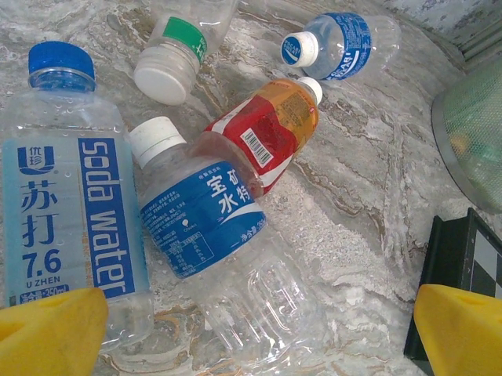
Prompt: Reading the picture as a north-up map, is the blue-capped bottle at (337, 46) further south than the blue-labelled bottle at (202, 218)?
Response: no

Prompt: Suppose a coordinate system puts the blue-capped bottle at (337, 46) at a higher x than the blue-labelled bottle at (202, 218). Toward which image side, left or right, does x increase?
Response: right

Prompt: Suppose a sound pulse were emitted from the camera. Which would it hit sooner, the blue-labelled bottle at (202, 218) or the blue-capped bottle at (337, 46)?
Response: the blue-labelled bottle

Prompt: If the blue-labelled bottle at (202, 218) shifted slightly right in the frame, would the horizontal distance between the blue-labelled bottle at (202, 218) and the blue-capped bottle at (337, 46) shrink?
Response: yes

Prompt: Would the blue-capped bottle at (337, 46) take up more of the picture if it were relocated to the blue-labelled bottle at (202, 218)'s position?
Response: yes

